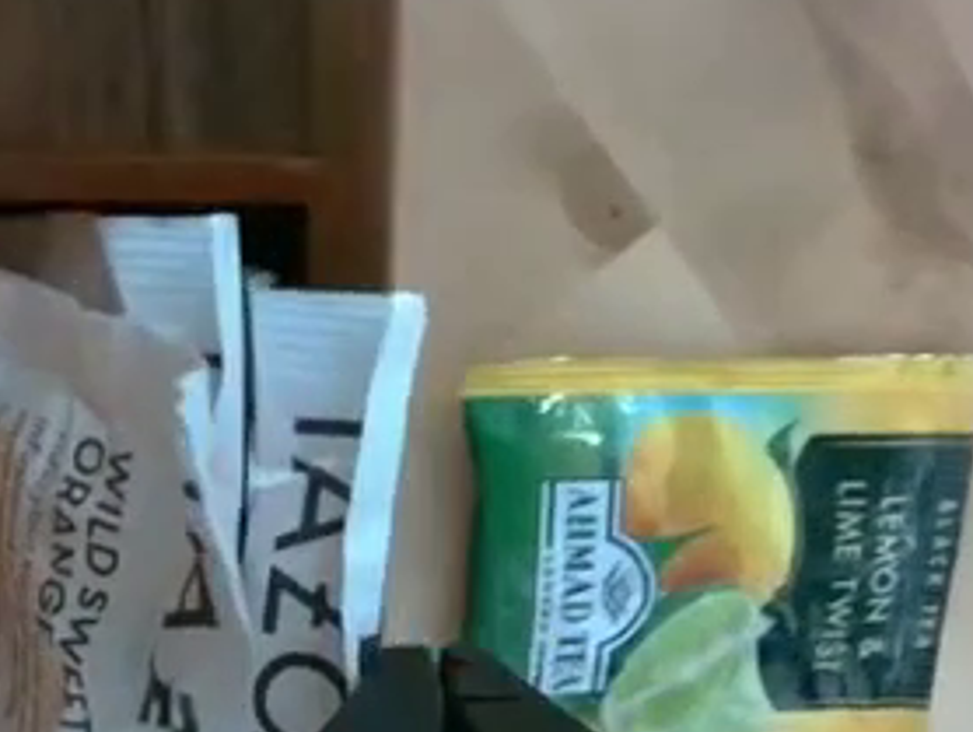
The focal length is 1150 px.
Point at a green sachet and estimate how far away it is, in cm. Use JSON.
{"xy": [722, 502], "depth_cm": 16.3}
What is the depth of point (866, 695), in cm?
17.4
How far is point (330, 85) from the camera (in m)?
0.139
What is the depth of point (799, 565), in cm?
16.7
